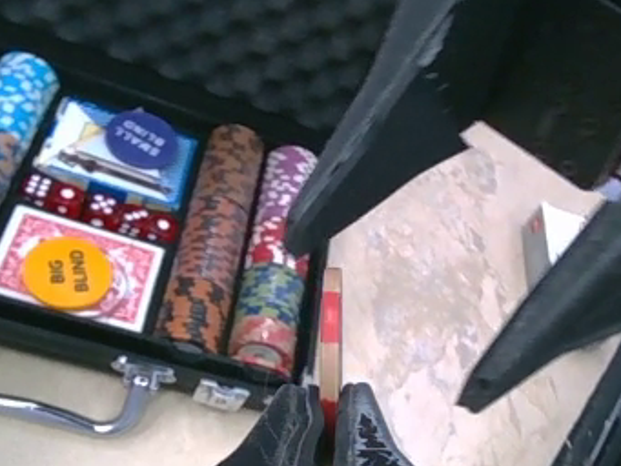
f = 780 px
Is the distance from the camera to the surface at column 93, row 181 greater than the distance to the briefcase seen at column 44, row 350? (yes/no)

yes

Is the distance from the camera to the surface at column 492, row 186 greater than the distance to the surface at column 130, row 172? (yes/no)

yes

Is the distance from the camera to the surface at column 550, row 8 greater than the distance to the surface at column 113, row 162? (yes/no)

no

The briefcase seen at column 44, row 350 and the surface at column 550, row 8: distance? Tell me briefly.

Close to 13.8 inches.

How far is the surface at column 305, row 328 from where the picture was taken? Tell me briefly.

19.3 inches.

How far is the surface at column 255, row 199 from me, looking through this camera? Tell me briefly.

21.4 inches from the camera.

